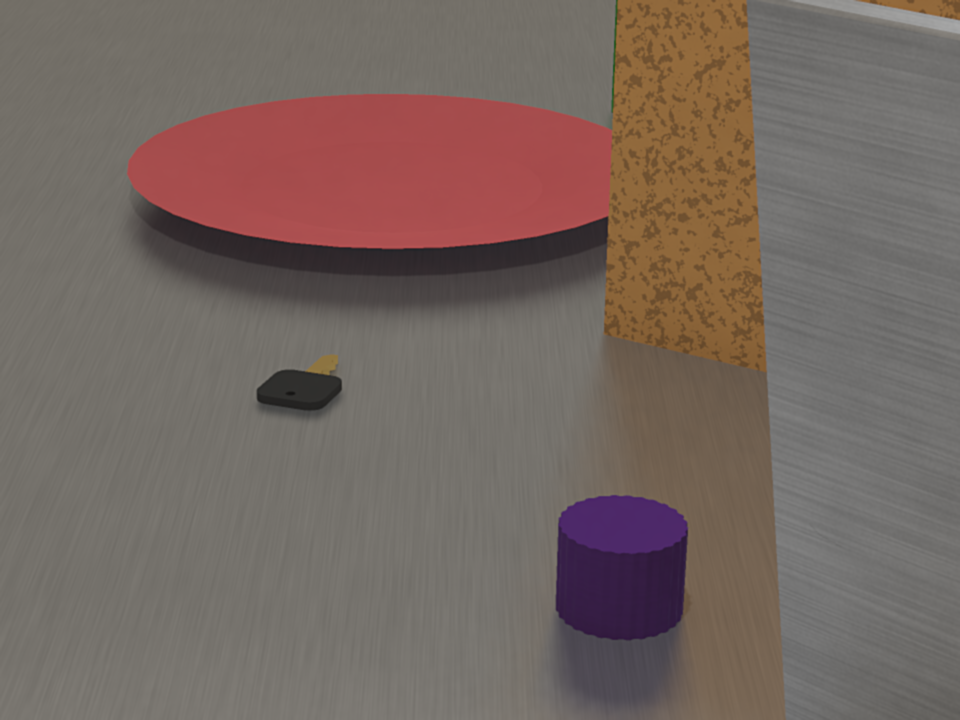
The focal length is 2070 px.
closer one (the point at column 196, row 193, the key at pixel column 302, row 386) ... key at pixel column 302, row 386
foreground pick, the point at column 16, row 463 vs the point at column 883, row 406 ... point at column 883, row 406
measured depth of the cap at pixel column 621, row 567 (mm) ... 621
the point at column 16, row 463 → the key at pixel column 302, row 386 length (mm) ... 117
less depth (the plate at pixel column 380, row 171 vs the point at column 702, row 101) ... point at column 702, row 101
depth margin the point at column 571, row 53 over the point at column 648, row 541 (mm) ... 686
